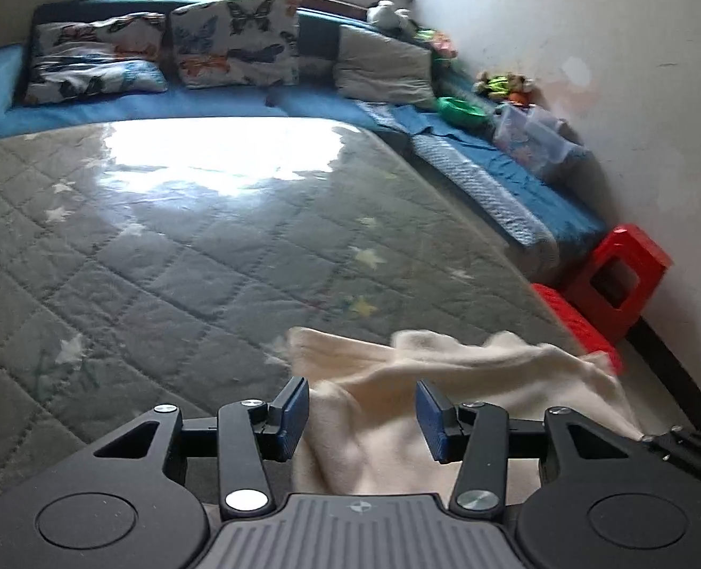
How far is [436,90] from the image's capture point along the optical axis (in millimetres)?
2111

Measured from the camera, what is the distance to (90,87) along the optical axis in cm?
105.0

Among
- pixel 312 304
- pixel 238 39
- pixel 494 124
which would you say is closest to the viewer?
pixel 312 304

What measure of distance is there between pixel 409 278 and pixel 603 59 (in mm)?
1956

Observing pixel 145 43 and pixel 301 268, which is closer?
pixel 301 268

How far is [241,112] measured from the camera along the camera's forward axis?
1.29m

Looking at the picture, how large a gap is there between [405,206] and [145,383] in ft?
1.03

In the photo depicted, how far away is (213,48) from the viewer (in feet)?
4.62

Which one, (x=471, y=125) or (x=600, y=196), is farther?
(x=471, y=125)

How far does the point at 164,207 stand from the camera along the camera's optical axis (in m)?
0.30

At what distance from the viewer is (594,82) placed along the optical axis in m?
1.49

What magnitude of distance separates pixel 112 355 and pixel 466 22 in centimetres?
267.8

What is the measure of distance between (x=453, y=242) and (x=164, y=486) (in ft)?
1.21

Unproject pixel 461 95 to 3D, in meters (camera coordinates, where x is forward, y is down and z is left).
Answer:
(2.014, -1.085, -0.627)

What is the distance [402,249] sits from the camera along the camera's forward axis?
35.4 cm

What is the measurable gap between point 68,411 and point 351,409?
154 mm

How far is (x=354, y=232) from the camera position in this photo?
1.150 feet

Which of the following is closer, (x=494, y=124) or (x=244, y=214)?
(x=244, y=214)

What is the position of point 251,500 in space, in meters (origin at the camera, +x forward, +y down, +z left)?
(0.062, 0.039, 0.018)

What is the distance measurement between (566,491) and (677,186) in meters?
1.91

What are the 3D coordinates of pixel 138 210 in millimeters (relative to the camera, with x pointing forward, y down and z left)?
(286, -61, 175)

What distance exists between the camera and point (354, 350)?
236 millimetres

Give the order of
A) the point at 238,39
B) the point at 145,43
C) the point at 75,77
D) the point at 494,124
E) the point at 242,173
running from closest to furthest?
the point at 242,173
the point at 75,77
the point at 145,43
the point at 238,39
the point at 494,124
